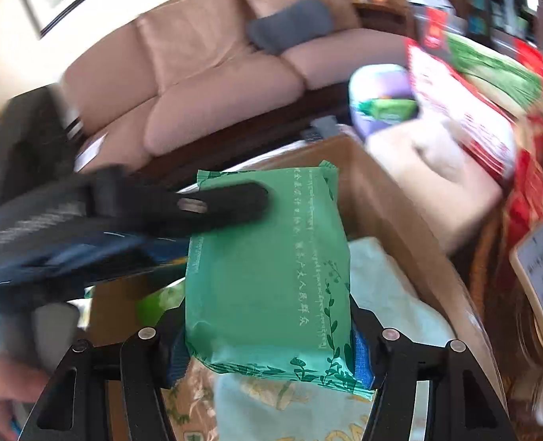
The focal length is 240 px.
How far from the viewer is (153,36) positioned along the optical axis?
88.2cm

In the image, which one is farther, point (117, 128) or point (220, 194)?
point (117, 128)

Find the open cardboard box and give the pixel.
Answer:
(389, 216)

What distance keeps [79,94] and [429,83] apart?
169.3 centimetres

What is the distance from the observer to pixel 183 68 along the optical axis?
3.326ft

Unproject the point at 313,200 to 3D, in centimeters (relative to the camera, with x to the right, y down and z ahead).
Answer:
(2.1, -1.0, 11.9)

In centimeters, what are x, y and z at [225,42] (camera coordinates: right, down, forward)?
(-22.7, -90.2, 98.1)

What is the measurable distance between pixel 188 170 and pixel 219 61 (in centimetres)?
61.8

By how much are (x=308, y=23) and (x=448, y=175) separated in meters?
1.13

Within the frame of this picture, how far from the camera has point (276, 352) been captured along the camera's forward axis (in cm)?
8.5

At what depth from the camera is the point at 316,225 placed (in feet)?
0.37

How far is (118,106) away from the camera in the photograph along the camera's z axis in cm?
110.8

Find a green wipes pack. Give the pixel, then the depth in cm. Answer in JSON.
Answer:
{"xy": [266, 271], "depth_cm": 10.1}

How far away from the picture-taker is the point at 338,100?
88.3 centimetres

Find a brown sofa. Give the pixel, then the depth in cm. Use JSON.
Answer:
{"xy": [215, 69], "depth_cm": 100.0}

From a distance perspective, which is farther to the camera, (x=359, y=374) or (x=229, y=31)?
(x=229, y=31)

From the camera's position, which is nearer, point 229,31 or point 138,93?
point 229,31

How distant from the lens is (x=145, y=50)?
0.97 m

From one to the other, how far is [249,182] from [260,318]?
2.47 inches

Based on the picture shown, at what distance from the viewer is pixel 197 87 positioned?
0.90 meters
